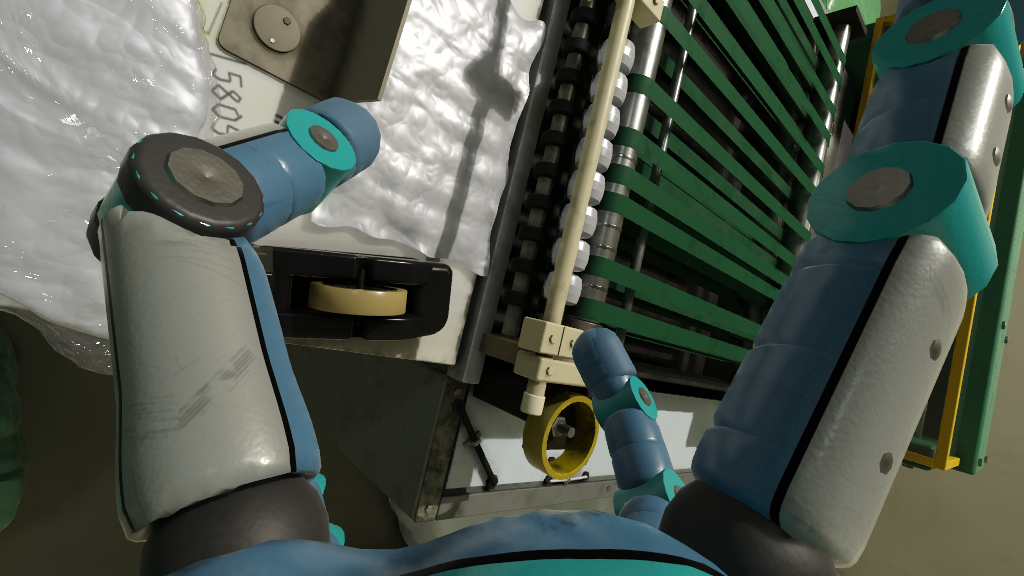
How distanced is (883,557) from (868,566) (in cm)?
7.7

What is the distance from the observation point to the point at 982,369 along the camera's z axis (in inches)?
33.66

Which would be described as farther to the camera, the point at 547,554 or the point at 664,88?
the point at 664,88

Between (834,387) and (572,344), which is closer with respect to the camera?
(834,387)

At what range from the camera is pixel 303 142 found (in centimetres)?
7.8

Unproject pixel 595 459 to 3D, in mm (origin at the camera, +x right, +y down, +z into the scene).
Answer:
(126, 258, 704)

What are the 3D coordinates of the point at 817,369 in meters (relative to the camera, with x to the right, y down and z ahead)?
(0.030, 0.008, 0.045)

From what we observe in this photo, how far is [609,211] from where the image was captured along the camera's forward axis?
47.9 centimetres

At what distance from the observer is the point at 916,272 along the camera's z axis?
4.6 centimetres

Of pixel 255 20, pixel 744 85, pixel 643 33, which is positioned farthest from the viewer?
pixel 744 85

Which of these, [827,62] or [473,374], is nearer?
[473,374]

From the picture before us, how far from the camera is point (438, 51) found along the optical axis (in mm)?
429

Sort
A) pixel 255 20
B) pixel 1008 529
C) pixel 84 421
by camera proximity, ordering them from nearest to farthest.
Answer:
pixel 255 20
pixel 84 421
pixel 1008 529

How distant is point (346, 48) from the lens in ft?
1.246

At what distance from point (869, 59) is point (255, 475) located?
3.943 feet

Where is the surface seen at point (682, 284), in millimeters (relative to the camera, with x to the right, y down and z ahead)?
(349, -7, 957)

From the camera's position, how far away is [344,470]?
1.222m

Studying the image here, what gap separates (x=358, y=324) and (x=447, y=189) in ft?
0.522

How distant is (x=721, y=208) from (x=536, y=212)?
0.936 feet

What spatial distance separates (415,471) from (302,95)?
38.9 centimetres

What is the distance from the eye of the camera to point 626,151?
1.585 ft

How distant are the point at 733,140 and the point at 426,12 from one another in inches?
19.88

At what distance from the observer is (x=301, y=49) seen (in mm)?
363
